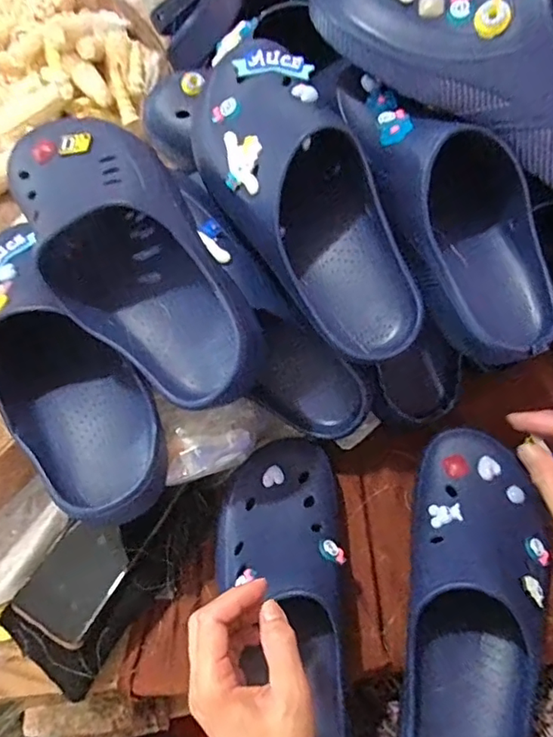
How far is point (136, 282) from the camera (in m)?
0.366
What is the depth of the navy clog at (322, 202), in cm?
42.8
